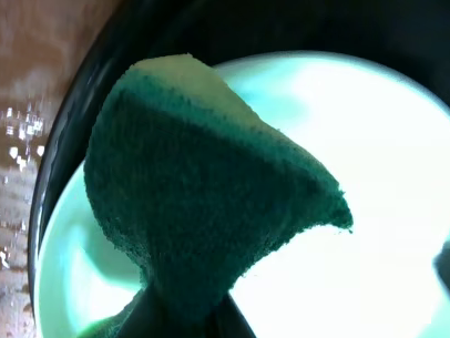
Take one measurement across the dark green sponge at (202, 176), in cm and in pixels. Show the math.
True size ≈ 4.8 cm
Endpoints: (116, 245), (267, 125)
Size in the image = √((267 − 116)² + (245 − 125)²) = 193 px
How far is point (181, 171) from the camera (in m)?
0.080
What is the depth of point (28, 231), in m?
0.155
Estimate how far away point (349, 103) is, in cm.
14.8
